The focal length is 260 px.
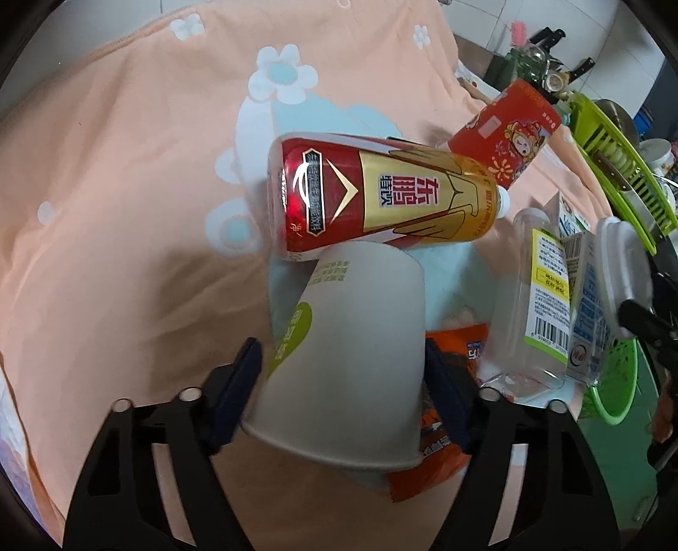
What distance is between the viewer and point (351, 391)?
0.07 m

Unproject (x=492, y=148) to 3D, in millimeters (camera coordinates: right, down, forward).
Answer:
(128, -107, 176)

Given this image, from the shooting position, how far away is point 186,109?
0.19 m

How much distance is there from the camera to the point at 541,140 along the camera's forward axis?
0.15m

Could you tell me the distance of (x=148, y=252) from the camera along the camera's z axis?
14.8 centimetres

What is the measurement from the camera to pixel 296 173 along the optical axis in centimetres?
10.4

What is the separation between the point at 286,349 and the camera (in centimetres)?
8.7

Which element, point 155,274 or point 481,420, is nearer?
point 481,420

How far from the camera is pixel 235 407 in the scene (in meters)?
0.08

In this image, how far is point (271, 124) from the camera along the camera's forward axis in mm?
235

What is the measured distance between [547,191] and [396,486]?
39.1 centimetres

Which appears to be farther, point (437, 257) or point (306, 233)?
point (437, 257)

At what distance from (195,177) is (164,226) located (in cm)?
5.4

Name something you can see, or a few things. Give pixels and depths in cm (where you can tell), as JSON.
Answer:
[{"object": "yellow-green label", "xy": [538, 310], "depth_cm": 10.9}, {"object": "red-and-gold plastic drink bottle", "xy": [382, 199], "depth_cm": 12.0}, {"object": "orange snack wrapper", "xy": [445, 428]}, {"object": "red cartoon-printed paper cup", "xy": [507, 132], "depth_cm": 16.1}]

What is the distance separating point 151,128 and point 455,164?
26.2 cm

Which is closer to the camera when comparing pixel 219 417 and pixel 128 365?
pixel 219 417

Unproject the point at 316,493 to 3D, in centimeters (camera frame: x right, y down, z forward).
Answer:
(-1.3, 11.6, 10.1)
